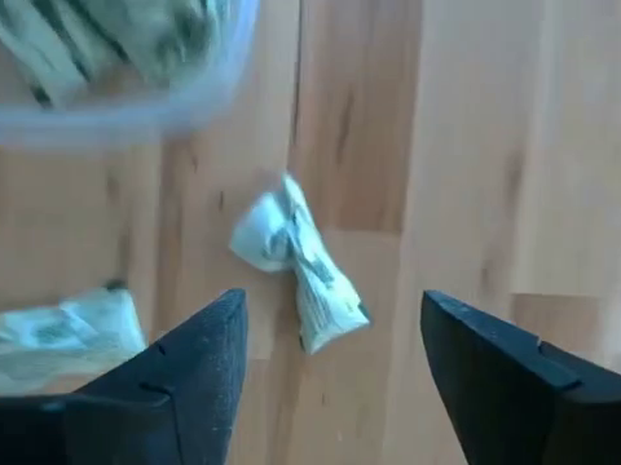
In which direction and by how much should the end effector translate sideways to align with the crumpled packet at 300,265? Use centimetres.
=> left: 1.0 cm
